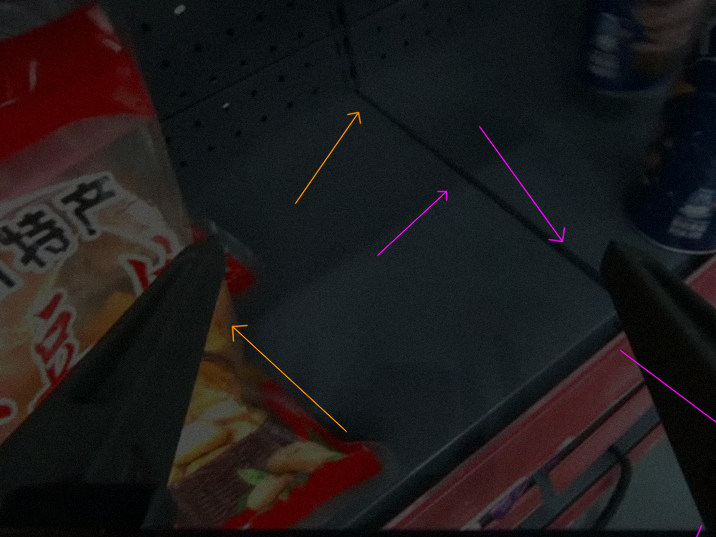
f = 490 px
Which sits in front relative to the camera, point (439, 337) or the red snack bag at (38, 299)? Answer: the red snack bag at (38, 299)
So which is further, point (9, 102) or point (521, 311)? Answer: point (521, 311)
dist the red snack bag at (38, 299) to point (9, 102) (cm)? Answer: 8.8 cm
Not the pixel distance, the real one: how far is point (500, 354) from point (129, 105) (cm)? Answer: 22.6 cm
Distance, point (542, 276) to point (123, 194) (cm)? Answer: 22.6 cm
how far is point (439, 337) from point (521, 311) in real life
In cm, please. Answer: 4.9 cm
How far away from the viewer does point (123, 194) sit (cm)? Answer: 22.2 cm
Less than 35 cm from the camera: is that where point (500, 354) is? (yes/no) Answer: yes
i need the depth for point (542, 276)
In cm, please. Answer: 28.8 cm
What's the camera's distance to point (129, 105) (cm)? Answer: 24.1 cm
